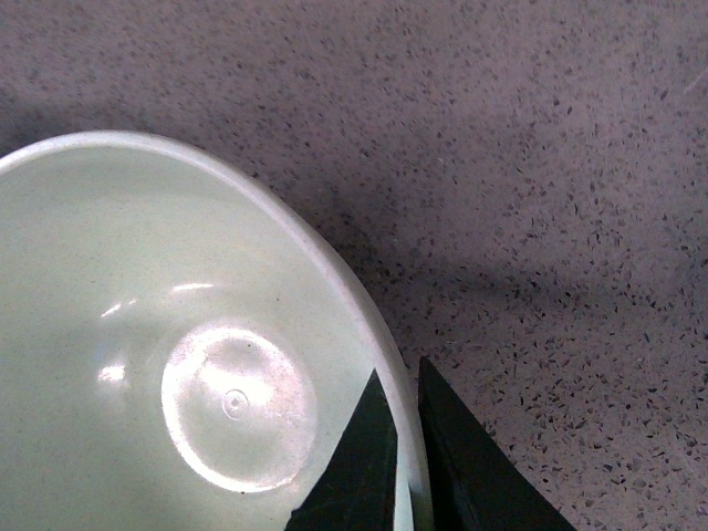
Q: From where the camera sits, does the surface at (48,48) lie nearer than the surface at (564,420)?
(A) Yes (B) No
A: (B) No
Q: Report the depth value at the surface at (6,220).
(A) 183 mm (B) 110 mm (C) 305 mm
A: (B) 110 mm
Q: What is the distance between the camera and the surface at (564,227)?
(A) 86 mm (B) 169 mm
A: (B) 169 mm
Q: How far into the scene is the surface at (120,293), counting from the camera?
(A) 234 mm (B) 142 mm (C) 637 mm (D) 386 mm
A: (B) 142 mm
